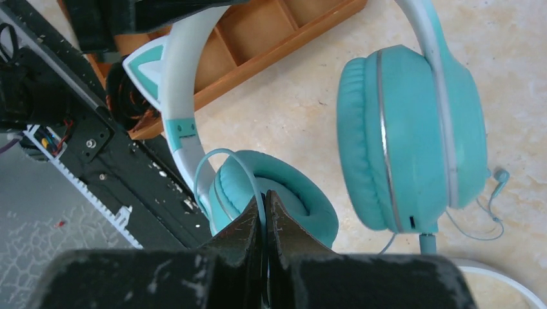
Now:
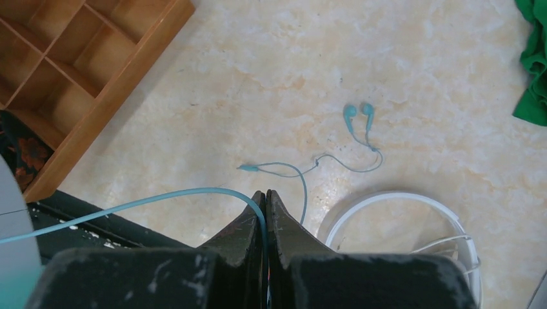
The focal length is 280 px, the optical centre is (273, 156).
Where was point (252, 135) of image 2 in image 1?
hidden
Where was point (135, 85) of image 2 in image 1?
[272, 63]
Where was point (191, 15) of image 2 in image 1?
[357, 12]
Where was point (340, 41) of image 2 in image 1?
[504, 95]
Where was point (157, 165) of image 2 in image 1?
[262, 147]
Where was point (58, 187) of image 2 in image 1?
[162, 132]
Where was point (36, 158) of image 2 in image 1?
hidden
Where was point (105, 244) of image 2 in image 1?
[185, 200]
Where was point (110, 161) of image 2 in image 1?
[219, 126]
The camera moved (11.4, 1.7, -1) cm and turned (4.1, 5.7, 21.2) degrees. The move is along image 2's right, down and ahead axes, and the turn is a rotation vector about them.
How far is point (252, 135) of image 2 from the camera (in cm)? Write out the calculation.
Same point in image 1: hidden, so can't triangulate
Depth ≈ 39.0 cm
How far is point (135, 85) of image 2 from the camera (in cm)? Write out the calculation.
Same point in image 1: (272, 63)
Lens distortion: small
With the camera's turn undone = (272, 63) rotated by (-4.1, -5.7, -21.2) degrees = (215, 95)
Parallax in x = 215 − 135 = 80 px
Pixels from centre = 215 − 273 = -58 px
Depth = (focal length × move right − pixels from centre × move ahead) ÷ parallax = (280 × 11.4 − (-58) × (-1)) ÷ 80 = (3192 − 58) ÷ 80 = 3134 ÷ 80 = 39.2 cm
